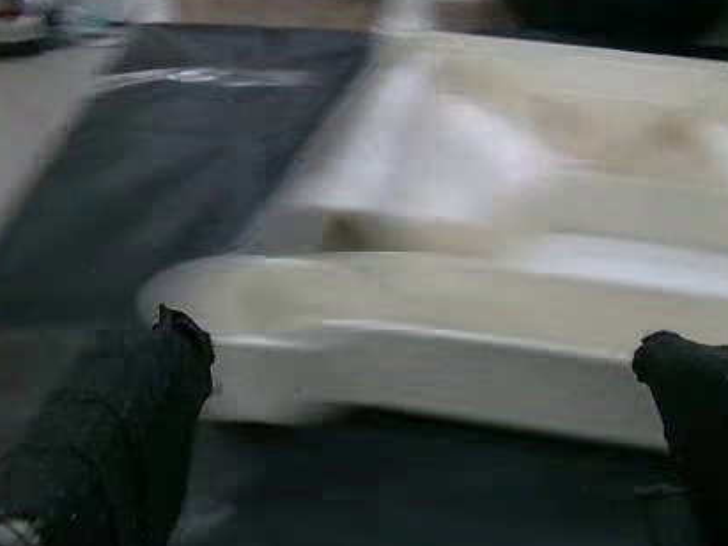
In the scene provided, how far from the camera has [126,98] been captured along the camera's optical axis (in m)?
0.54

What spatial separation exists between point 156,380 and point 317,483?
0.15 m

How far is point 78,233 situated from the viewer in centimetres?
35.8

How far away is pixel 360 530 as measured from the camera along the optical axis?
8.48 inches

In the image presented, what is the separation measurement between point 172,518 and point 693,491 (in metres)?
0.06

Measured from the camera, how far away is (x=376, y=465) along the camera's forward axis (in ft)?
0.78

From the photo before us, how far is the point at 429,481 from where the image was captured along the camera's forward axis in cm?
23.3

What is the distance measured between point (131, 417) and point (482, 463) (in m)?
0.18

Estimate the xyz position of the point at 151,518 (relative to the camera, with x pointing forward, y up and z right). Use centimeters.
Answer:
(8.1, -2.7, -2.3)

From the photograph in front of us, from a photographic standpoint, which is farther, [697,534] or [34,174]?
[34,174]

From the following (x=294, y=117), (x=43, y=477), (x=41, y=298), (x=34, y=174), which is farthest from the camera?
(x=294, y=117)

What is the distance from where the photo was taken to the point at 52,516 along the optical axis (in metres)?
0.06

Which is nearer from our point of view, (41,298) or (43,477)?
(43,477)

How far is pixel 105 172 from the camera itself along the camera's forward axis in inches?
16.64

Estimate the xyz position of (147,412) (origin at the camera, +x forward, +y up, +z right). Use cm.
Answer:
(8.1, -1.5, -2.4)

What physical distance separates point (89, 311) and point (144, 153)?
17.6 cm

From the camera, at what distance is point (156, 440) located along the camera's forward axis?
83mm

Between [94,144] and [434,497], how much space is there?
0.34 m

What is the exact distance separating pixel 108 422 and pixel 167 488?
1.7cm

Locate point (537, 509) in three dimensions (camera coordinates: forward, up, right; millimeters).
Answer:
(225, -73, 54)

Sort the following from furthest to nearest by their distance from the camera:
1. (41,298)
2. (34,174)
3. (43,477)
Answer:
(34,174), (41,298), (43,477)

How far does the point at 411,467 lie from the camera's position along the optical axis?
23.7 centimetres
